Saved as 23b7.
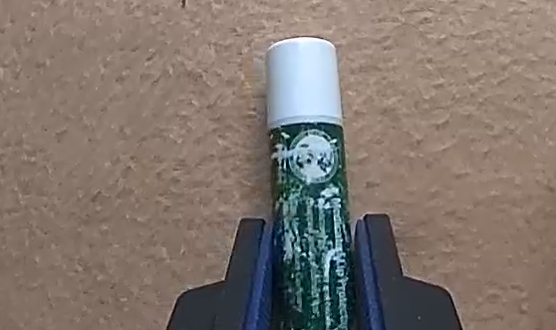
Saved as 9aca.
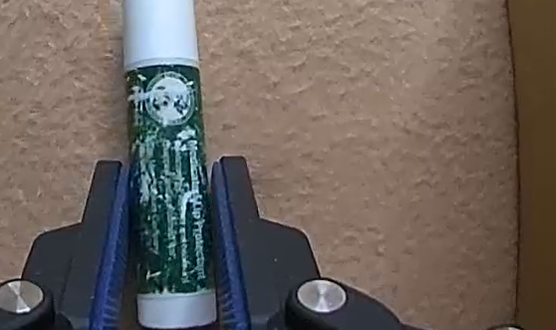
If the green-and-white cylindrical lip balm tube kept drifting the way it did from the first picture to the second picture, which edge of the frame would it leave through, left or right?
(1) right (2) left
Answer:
2
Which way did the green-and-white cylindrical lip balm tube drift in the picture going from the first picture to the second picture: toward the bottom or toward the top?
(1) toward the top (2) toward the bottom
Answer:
1
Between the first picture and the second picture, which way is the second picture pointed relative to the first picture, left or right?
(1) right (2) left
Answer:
1
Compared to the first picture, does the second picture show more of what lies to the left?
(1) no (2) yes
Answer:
1
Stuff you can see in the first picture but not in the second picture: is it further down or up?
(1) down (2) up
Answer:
2
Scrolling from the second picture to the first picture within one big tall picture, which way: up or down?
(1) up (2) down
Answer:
1
